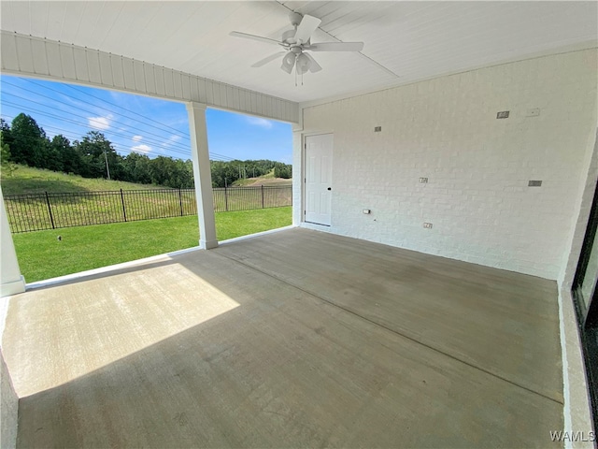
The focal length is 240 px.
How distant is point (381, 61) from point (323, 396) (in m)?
3.78

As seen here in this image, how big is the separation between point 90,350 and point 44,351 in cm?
34

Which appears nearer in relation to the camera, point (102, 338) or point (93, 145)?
point (102, 338)

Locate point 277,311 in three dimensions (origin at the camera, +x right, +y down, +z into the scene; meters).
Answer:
(-0.22, 0.86, 2.40)

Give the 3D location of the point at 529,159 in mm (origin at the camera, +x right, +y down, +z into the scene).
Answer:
(2967, -836, 3098)

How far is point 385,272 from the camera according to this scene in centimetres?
334

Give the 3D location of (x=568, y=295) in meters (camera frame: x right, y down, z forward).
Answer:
(2.57, 0.67, 2.29)

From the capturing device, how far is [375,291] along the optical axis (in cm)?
280

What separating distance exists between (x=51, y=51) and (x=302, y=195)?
14.6ft

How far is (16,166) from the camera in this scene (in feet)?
22.9

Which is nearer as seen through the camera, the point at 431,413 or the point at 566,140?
the point at 431,413

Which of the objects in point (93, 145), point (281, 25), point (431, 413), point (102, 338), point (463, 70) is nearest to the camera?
point (431, 413)

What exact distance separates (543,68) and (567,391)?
11.5 ft

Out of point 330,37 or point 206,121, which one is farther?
point 206,121

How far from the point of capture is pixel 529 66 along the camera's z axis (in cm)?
298

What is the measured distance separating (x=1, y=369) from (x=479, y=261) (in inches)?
192

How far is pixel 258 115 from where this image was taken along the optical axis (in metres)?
4.77

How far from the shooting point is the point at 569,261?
257 cm

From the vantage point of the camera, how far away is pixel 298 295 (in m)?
2.71

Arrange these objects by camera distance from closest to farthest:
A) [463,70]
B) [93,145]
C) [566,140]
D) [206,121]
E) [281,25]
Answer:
[281,25] < [566,140] < [463,70] < [206,121] < [93,145]

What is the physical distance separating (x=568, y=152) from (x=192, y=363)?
453 cm

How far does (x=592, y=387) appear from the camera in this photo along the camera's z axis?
120 cm

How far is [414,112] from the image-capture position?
3.95 metres
